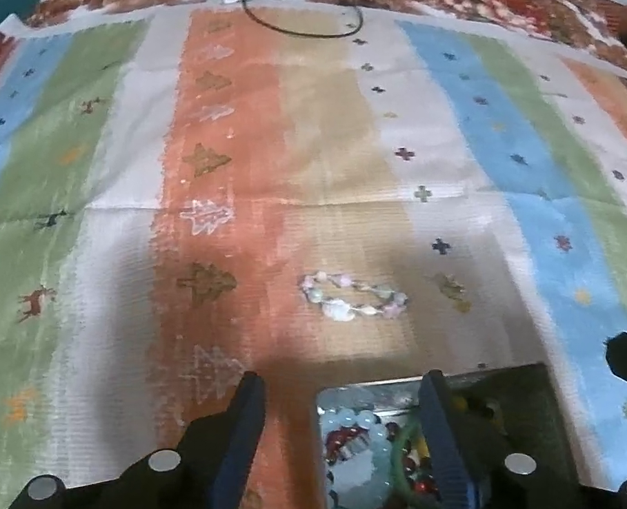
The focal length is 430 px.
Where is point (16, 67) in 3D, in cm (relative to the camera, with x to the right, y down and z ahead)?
(-42.8, -27.3, 45.3)

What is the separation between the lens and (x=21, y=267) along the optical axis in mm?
283

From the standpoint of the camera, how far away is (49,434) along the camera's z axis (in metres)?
0.215

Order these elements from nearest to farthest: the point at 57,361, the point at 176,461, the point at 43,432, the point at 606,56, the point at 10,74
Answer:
the point at 176,461 → the point at 43,432 → the point at 57,361 → the point at 10,74 → the point at 606,56

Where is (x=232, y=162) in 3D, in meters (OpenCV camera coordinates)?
(-0.073, -0.083, 0.371)

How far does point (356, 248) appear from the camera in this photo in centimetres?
33.2

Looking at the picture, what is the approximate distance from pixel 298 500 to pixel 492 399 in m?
0.129

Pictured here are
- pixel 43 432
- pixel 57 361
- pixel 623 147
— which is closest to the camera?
pixel 43 432

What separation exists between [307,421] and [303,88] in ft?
1.164

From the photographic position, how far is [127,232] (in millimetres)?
311

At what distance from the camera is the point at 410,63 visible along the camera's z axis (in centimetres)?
51.9

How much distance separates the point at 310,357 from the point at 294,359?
0.011m

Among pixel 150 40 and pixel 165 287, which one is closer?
pixel 165 287

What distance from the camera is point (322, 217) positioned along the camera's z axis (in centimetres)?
34.7

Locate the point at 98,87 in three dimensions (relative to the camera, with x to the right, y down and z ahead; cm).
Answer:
(-25.3, -19.8, 42.4)

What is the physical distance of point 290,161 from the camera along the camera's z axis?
1.250 feet

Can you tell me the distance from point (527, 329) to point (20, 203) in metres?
0.451

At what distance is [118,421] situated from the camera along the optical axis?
227mm

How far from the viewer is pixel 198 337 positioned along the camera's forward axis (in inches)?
10.55

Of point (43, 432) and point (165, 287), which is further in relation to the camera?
point (165, 287)

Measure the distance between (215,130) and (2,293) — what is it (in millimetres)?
245

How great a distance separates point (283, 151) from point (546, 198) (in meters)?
0.273
